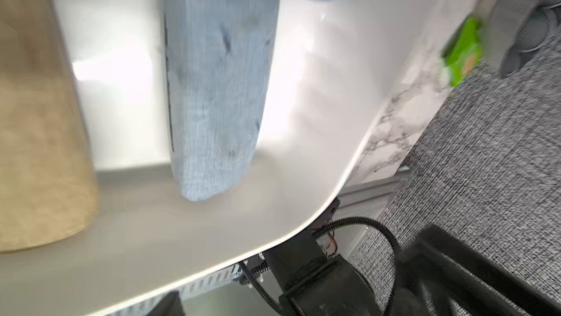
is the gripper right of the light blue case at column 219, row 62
yes
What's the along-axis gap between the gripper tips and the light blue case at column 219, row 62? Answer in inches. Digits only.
3.2
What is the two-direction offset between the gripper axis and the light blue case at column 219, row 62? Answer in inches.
left 1.2 / up 2.3
